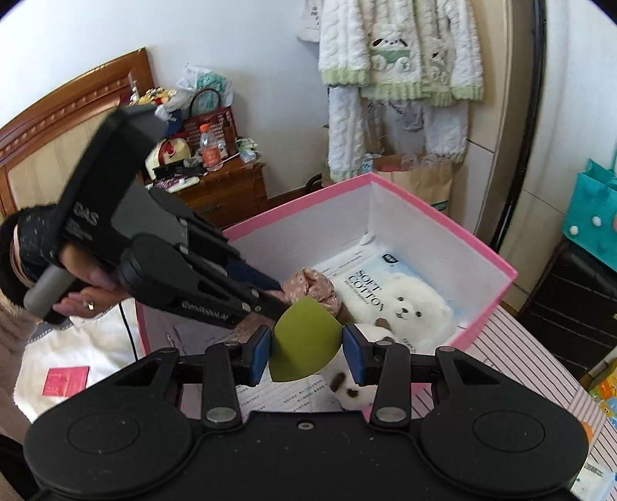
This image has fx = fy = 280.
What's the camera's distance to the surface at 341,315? ~297 millimetres.
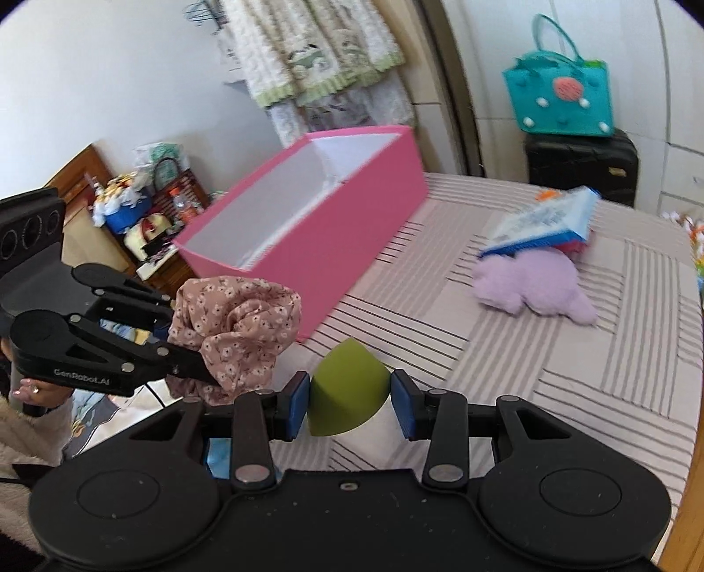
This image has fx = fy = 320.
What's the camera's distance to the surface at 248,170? ~1472 millimetres.
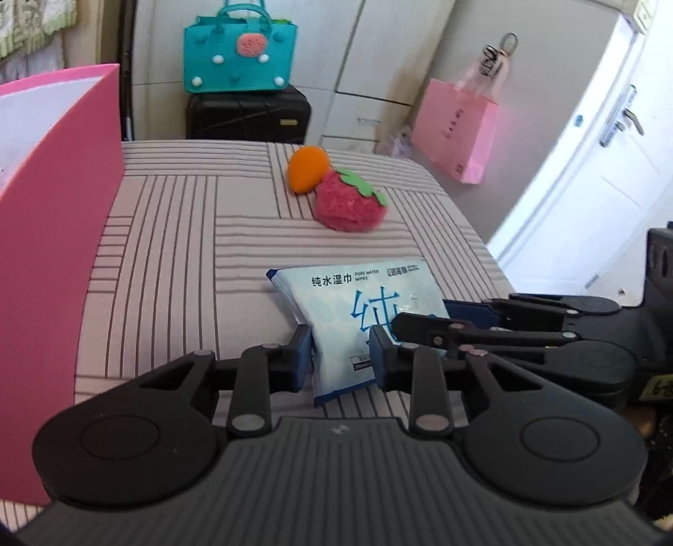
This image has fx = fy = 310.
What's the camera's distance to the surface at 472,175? ~832 millimetres.
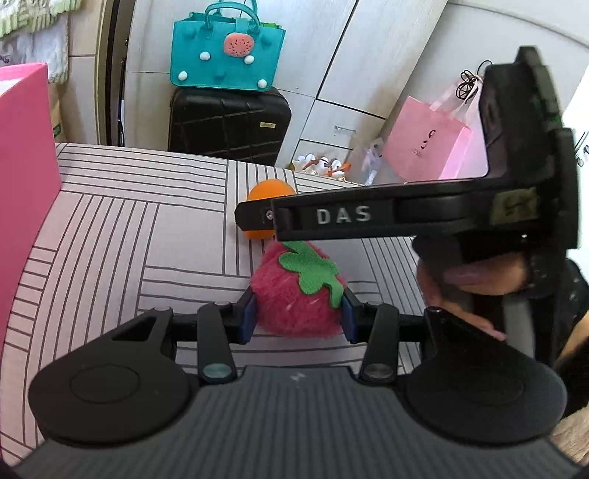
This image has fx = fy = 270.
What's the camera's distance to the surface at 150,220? ~187 millimetres.
